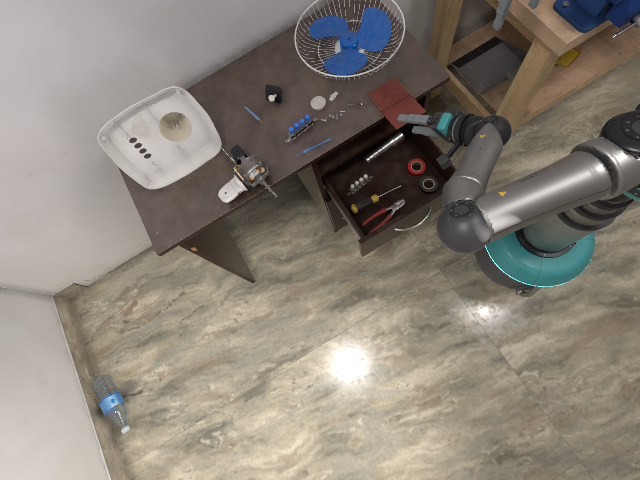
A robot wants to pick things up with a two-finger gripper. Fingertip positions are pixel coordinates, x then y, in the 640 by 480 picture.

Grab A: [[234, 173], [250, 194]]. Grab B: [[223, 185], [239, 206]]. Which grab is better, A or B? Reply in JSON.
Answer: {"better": "B", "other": "blocked"}

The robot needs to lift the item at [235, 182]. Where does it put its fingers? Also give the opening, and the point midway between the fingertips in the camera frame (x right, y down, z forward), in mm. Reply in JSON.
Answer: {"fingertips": [[226, 180], [240, 203]], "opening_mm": 87, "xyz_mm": [-247, -137, 1027]}

